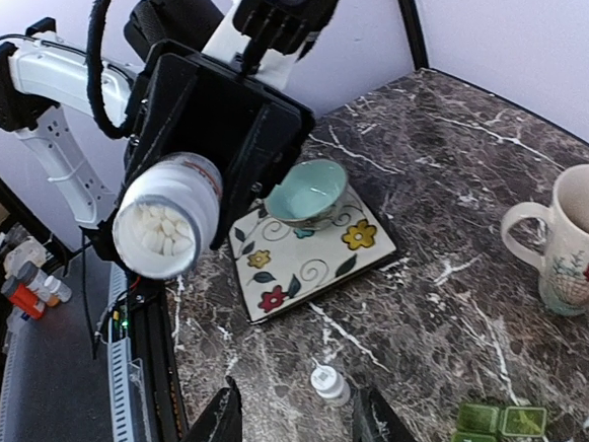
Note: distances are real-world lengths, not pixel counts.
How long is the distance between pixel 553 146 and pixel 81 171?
71.1cm

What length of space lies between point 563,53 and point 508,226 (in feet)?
1.250

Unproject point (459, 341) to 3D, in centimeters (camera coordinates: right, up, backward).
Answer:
(17.3, -12.5, -32.1)

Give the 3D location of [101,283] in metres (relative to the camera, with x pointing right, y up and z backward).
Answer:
(-0.385, -0.123, -0.616)

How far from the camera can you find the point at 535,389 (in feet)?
0.825

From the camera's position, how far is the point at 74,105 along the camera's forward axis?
0.961ft

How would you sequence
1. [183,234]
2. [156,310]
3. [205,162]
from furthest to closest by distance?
1. [156,310]
2. [205,162]
3. [183,234]

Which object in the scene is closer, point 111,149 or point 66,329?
point 66,329

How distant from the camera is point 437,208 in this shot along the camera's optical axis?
452mm

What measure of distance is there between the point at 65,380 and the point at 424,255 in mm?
610

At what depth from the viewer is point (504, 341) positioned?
0.982 ft

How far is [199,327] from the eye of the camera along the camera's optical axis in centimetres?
45.9

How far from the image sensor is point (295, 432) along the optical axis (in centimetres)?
31.7

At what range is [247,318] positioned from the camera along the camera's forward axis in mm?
420

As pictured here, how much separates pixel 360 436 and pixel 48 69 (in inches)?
15.18

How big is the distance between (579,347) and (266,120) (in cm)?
36.4

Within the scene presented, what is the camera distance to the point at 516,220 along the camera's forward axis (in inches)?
10.21

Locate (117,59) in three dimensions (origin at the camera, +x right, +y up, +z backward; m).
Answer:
(-0.344, 0.315, -0.566)

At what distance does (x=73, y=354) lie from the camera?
1.664 ft

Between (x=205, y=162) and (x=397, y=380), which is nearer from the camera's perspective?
(x=205, y=162)

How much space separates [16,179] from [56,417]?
1.652ft

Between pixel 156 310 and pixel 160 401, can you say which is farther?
pixel 156 310

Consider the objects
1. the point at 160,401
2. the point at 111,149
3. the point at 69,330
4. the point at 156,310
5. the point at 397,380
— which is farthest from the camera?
the point at 111,149
